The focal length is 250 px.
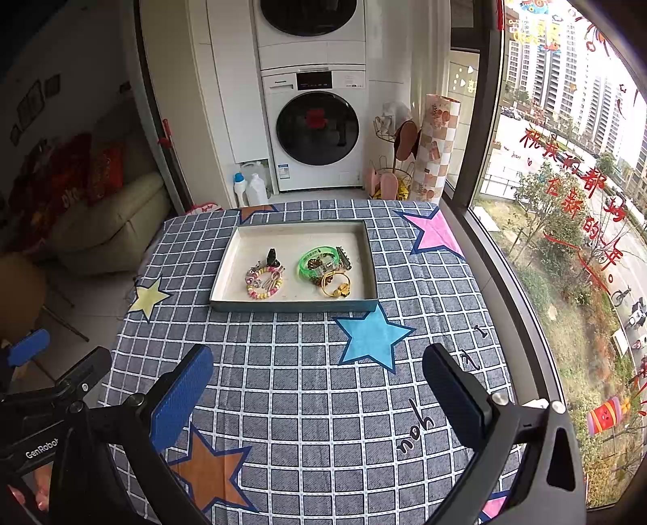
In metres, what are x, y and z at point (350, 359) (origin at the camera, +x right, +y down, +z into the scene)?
(0.052, 0.130, 0.368)

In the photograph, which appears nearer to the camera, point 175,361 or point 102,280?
point 175,361

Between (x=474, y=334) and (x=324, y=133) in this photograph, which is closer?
(x=474, y=334)

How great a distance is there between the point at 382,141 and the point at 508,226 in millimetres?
914

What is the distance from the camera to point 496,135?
2.796 ft

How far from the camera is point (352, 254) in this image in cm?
50.7

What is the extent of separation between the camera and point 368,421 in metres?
0.30

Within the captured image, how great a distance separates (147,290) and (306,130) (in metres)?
1.27

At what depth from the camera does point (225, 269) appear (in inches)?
19.09

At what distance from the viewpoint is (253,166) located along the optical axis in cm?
152.5

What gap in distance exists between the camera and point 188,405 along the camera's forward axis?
0.252 ft

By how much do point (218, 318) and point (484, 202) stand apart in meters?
1.43

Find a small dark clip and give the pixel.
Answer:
(273, 257)

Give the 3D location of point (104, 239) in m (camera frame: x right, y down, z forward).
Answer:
(-1.131, -0.192, 0.952)

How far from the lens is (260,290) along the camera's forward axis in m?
0.46

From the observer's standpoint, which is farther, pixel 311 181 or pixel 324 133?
pixel 311 181

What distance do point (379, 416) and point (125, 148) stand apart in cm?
185.2

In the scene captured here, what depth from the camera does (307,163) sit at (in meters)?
1.49
